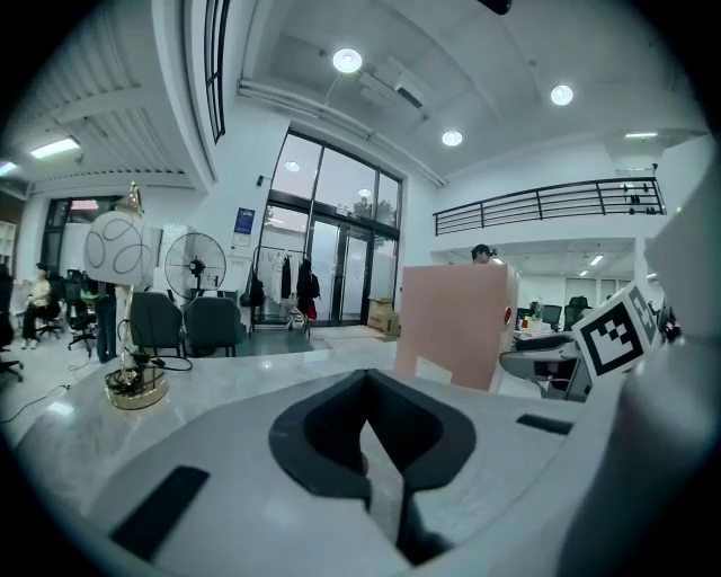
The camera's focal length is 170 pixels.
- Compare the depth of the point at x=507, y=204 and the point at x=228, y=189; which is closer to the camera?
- The point at x=228, y=189.
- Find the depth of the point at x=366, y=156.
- 3.87 m.
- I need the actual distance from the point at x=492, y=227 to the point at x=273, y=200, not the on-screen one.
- 5.17 m.
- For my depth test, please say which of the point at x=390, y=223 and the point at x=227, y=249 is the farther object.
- The point at x=390, y=223.
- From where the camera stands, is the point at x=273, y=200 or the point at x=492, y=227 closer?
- The point at x=273, y=200.
